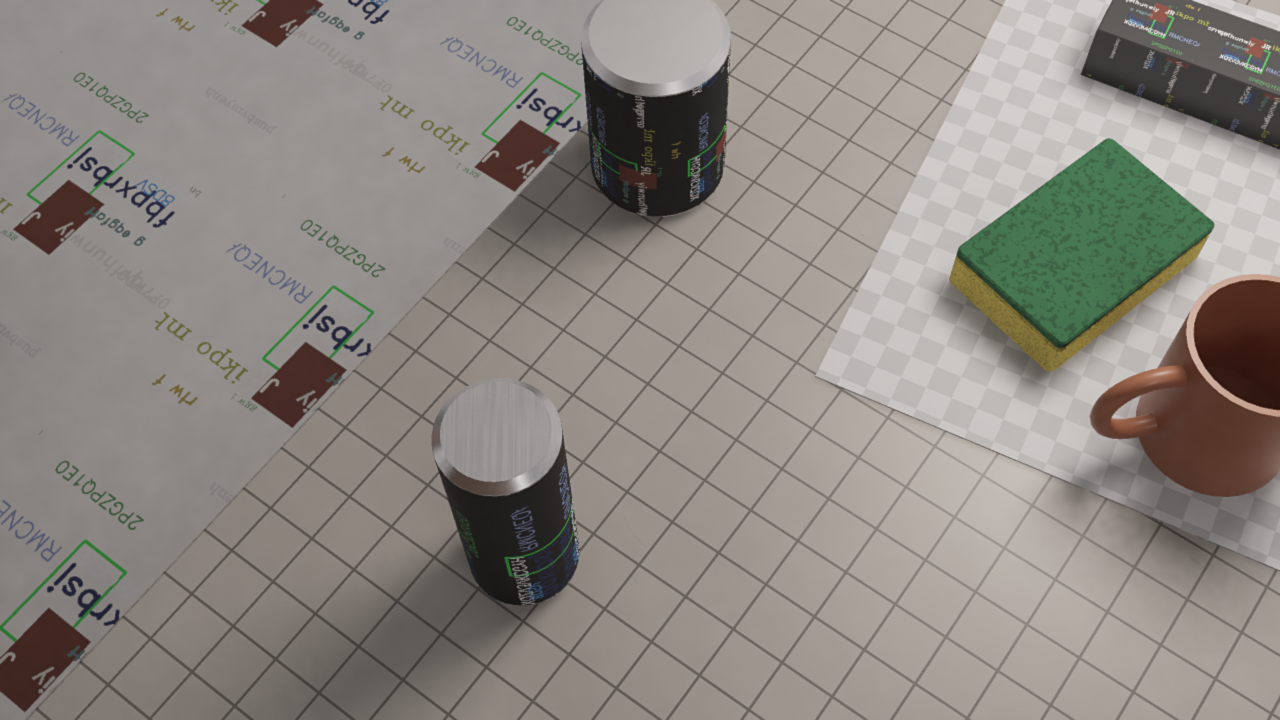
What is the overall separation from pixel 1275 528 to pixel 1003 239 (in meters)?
0.191

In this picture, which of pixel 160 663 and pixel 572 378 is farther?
pixel 572 378

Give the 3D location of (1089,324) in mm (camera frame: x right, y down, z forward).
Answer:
(222, -18, 734)

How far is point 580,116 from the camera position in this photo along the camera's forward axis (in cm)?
185.4

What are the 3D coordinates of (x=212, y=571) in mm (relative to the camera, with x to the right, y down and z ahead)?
(-205, 102, 713)

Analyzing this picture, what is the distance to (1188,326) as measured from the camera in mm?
669

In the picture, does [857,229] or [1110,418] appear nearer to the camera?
[1110,418]

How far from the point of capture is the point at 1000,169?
2.686ft

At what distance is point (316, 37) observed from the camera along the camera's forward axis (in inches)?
75.84

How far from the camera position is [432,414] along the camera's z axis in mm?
752

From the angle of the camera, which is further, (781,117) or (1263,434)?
(781,117)

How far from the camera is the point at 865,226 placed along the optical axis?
0.803m

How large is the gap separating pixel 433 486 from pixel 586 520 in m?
0.078

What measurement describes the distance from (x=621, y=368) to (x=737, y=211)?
0.116 meters

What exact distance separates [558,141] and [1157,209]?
1.147 meters

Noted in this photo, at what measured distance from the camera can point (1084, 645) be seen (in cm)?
68.6

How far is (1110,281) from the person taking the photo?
0.745 meters

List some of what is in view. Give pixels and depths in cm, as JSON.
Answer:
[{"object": "sponge", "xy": [1079, 253], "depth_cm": 75.4}, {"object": "can", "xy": [656, 102], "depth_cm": 72.0}]
